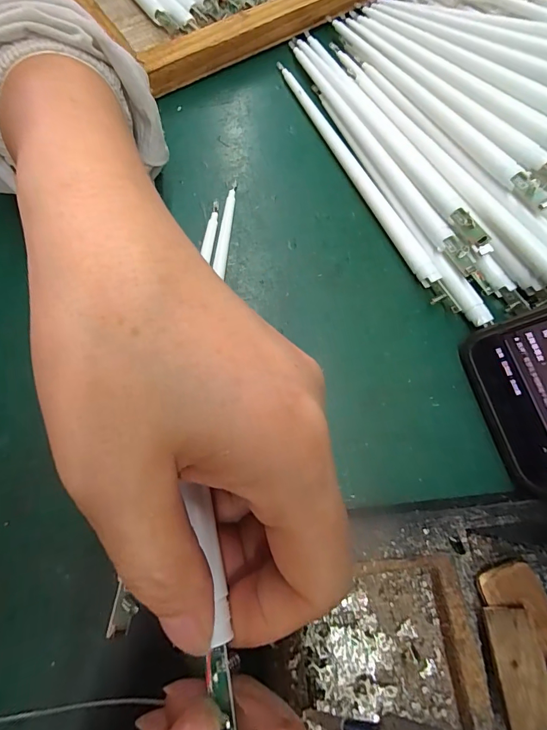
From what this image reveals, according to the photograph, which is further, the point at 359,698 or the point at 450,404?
the point at 450,404

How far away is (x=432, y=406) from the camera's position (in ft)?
0.687

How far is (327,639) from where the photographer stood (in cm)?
18.0

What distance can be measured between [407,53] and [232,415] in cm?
27.8

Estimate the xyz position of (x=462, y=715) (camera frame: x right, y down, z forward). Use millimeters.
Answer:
(69, 124, 179)

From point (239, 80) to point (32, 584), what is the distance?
312 millimetres

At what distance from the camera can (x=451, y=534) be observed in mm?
187

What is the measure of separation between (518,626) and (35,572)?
0.636ft

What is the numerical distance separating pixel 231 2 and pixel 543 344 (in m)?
0.301

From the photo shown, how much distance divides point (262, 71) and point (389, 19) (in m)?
0.097

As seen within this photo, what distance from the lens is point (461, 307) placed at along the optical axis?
0.212 metres

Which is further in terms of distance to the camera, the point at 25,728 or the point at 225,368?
the point at 25,728

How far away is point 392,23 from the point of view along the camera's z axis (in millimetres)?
234

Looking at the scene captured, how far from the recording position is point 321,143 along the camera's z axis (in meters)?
0.231

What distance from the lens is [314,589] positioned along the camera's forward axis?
10.7 cm

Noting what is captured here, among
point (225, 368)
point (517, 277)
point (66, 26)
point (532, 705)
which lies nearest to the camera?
point (225, 368)

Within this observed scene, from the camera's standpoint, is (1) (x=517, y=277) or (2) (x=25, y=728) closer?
(2) (x=25, y=728)

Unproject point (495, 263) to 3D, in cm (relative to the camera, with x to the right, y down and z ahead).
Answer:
(12.2, -6.2, 21.4)

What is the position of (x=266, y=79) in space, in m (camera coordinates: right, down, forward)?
(-0.006, -0.209, 0.239)

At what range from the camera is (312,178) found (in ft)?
0.742

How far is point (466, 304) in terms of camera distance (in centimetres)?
21.2

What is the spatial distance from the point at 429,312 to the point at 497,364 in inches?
1.63

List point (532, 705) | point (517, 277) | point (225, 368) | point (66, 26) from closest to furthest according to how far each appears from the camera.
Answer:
point (225, 368)
point (66, 26)
point (532, 705)
point (517, 277)
